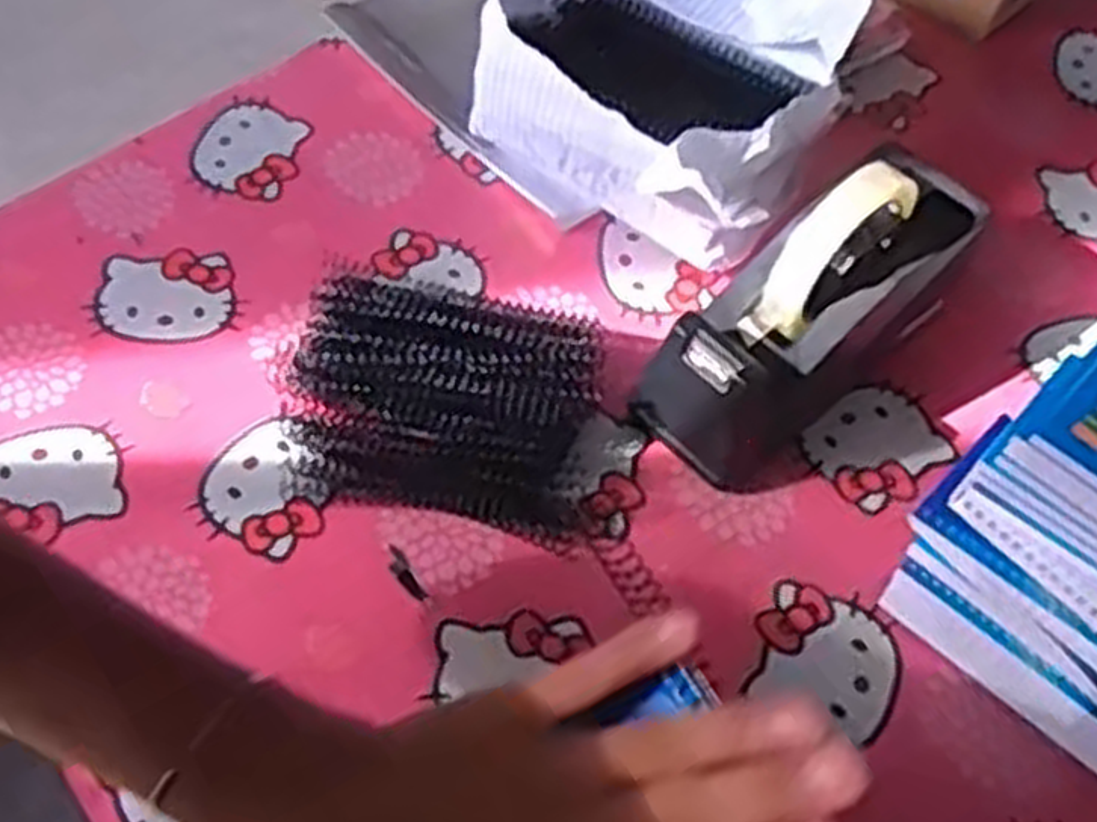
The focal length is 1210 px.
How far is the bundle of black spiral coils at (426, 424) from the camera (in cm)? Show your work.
Edges: (289, 359), (596, 424)
True size ≈ 17.1 cm
Size in the image = √((596 - 289)² + (424 - 359)²) = 314 px
Depth = focal length · true size / size in the image = 1210 · 17.1 / 314 = 65.9 cm
